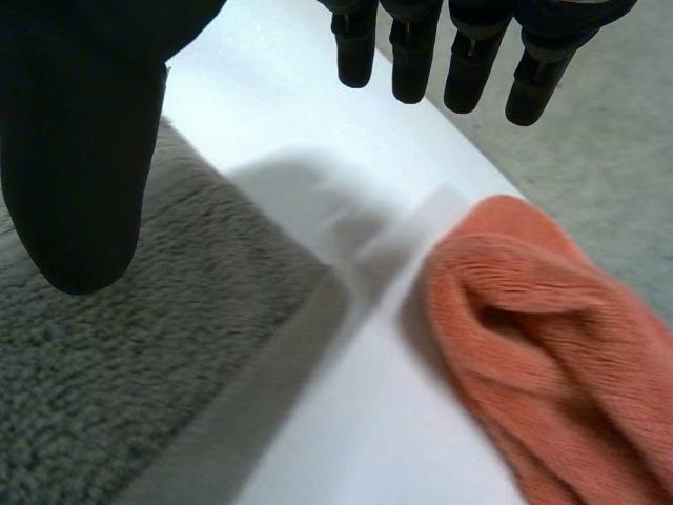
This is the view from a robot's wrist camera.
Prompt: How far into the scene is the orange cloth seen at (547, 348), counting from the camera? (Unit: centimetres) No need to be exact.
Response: Roughly 16 cm.

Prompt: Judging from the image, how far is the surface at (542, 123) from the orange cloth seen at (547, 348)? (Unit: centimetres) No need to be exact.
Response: Roughly 41 cm.

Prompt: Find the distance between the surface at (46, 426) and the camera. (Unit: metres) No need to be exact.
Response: Roughly 0.09 m.

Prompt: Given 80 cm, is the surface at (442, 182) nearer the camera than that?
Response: Yes.

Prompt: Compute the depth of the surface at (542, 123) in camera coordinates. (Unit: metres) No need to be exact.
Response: Roughly 0.49 m.

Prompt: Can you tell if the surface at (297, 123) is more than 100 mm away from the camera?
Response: Yes.

